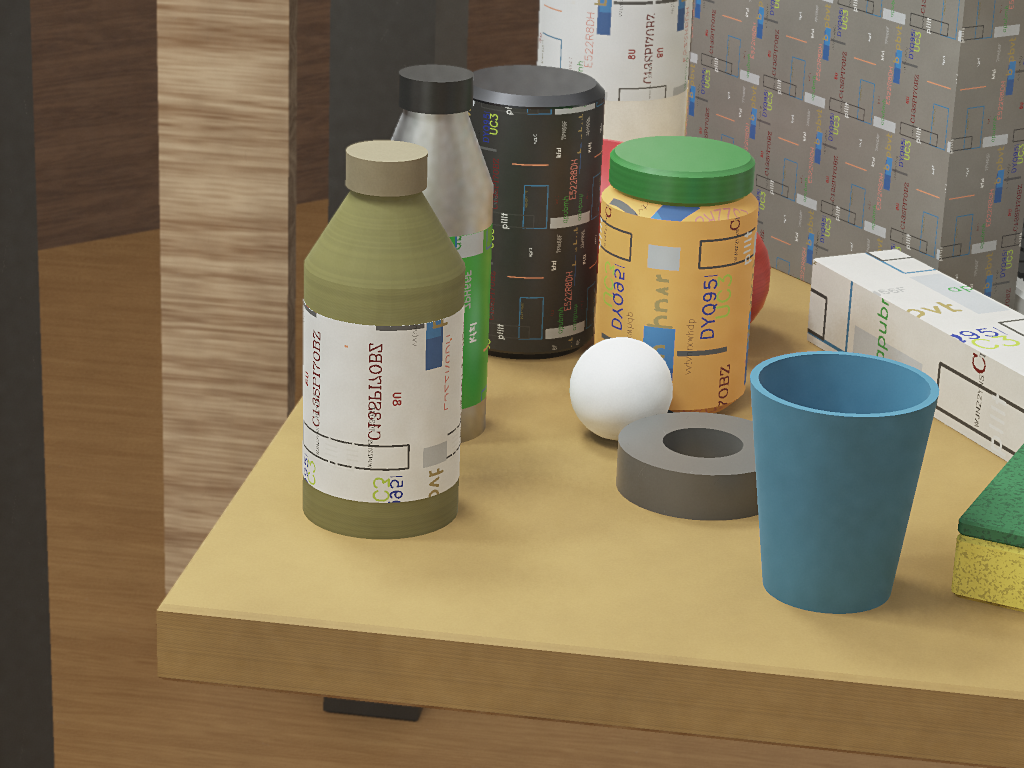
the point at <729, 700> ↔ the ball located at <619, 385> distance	19.5 cm
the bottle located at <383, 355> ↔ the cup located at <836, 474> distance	17.1 cm
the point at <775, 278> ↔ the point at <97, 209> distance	318.0 cm
